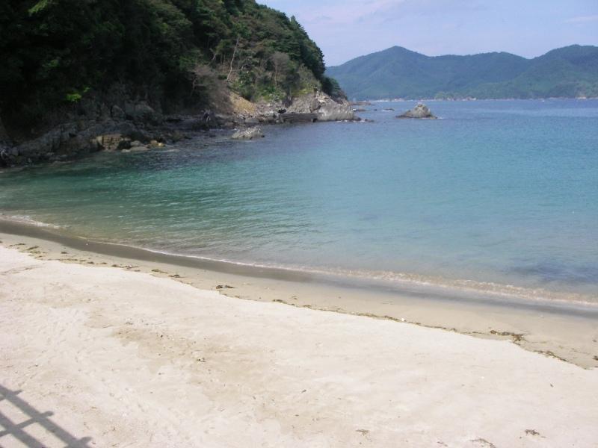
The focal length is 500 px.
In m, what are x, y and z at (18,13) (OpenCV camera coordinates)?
(-17.78, -13.33, 31.58)

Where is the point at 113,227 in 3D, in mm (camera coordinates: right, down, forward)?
(-5911, 107, 15867)

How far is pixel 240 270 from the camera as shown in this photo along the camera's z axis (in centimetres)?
1153

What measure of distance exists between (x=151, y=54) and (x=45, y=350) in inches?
2044

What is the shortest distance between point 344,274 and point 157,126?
136 ft

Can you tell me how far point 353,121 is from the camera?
7344 cm

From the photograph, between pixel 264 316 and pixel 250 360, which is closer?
pixel 250 360

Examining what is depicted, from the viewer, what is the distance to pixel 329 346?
686 cm

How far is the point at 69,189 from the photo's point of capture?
2259 cm

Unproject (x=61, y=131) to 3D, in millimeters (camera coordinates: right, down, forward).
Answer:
(-16881, -6566, 35469)

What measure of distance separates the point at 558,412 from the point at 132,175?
974 inches

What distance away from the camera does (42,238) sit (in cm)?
1445

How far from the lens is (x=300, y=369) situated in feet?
20.3

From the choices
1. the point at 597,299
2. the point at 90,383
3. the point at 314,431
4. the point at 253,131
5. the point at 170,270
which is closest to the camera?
the point at 314,431

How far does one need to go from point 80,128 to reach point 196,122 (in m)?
17.8

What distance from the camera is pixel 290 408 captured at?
5.35 m

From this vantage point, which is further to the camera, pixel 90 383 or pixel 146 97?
pixel 146 97

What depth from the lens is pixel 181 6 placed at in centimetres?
6781

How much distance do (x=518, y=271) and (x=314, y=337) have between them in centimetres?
603

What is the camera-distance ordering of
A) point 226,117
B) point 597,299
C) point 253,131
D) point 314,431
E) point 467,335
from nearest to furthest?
point 314,431
point 467,335
point 597,299
point 253,131
point 226,117

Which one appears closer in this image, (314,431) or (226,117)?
(314,431)

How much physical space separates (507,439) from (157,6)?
65268 millimetres

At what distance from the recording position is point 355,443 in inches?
187
